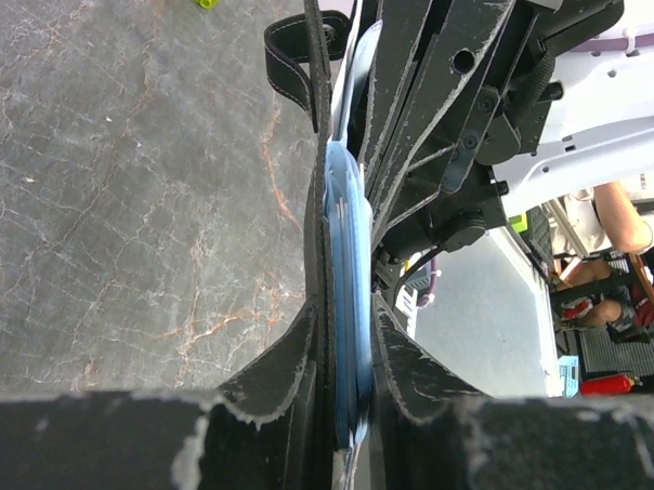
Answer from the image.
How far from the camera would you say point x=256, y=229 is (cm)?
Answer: 38 centimetres.
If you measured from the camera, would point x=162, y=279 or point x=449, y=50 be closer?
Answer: Point x=449, y=50.
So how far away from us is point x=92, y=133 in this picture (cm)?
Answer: 30 centimetres.
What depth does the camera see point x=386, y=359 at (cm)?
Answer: 9 centimetres.
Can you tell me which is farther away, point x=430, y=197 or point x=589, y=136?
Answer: Point x=589, y=136.
